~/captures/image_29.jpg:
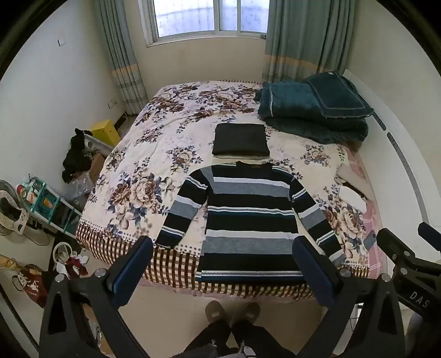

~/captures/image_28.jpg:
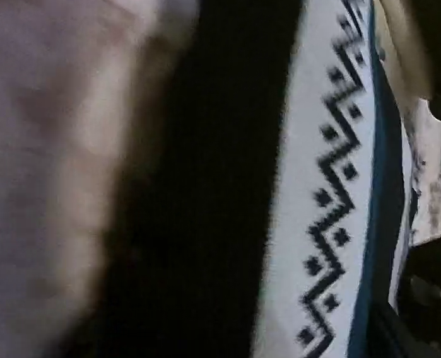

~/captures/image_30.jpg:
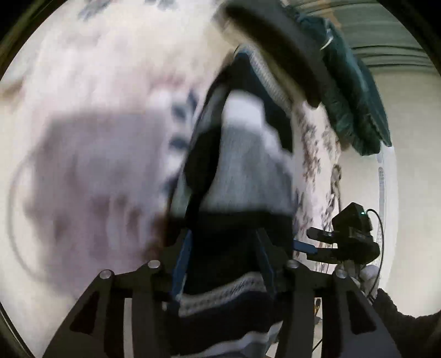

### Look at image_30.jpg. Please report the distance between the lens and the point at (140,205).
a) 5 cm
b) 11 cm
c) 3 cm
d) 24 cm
b

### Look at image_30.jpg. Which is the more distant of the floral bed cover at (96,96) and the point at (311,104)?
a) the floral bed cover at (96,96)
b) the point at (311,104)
b

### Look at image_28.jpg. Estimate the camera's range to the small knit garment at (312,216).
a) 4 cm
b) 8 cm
b

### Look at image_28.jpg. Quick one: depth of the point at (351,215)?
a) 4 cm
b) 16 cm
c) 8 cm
c

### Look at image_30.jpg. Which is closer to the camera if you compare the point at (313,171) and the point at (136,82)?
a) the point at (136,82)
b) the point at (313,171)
a

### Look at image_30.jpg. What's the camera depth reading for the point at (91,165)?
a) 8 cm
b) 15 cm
a

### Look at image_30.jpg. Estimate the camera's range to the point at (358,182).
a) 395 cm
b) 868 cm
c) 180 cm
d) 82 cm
d

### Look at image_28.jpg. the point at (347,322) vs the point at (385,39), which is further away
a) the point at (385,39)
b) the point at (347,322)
a

